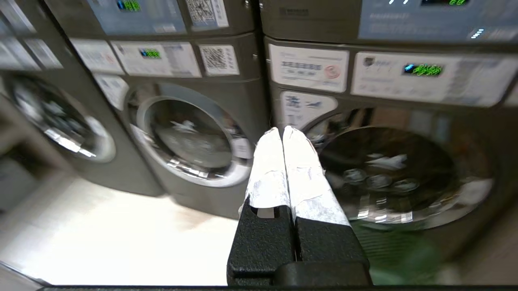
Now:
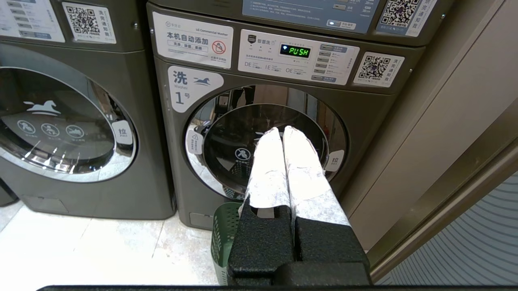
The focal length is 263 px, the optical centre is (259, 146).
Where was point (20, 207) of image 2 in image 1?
[166, 198]
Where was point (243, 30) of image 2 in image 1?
[358, 54]
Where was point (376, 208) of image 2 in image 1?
out of view
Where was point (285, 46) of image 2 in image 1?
[409, 66]
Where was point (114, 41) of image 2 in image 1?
[237, 72]
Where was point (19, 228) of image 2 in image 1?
[167, 215]
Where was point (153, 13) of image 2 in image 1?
[270, 45]
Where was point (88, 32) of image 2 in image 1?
[217, 67]
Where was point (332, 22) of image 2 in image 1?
[476, 35]
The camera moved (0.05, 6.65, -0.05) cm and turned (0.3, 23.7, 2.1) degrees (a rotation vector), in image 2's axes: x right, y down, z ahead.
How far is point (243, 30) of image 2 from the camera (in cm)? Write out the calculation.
In image 1: (358, 54)
Lens distortion: small
Corrected for the turn = (358, 54) rotated by (-0.3, -23.7, -2.1) degrees = (242, 60)
Parallax in y = 60 − 30 = 30 px
Pixels from centre = 60 − 146 = -86 px
Depth = (focal length × move down − pixels from centre × move ahead) / parallax = (263 × 6.65 − (-86) × (-0.05)) / 30 = (1748.95 − 4.3) / 30 = 1744.65 / 30 = 58.2 cm
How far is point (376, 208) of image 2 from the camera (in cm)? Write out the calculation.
In image 1: out of view, so can't triangulate
Estimated depth ≈ 105.3 cm
